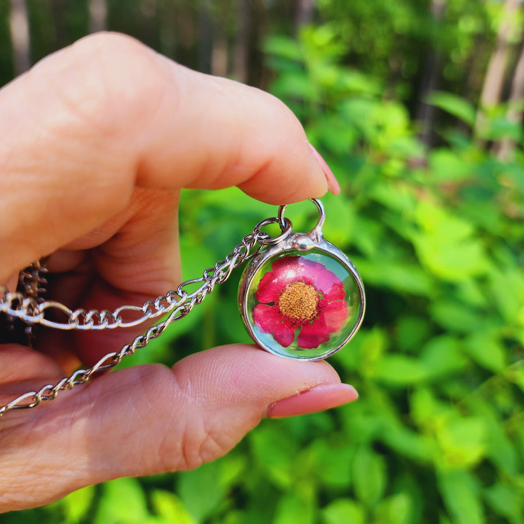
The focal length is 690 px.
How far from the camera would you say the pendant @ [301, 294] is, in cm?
approx. 12.3 centimeters
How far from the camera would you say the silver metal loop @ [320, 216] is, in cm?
approx. 12.6 centimeters
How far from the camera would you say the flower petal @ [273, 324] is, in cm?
approx. 12.5 centimeters
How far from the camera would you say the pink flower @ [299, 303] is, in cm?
approx. 12.4 centimeters
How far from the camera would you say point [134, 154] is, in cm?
approx. 10.2 centimeters
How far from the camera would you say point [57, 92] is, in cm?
approx. 9.8 centimeters
